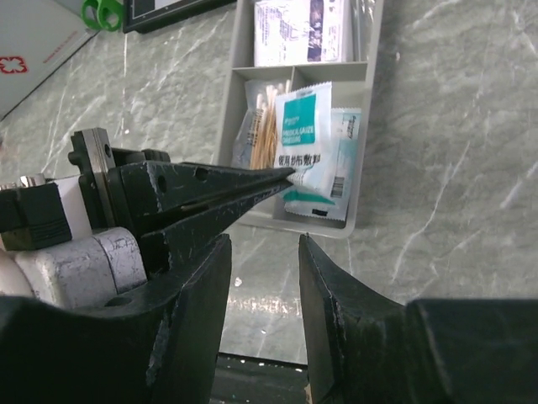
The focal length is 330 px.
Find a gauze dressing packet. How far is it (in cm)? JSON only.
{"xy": [307, 149], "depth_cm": 22.0}
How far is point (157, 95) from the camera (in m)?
0.408
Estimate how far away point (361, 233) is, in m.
0.296
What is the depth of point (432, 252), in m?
0.272
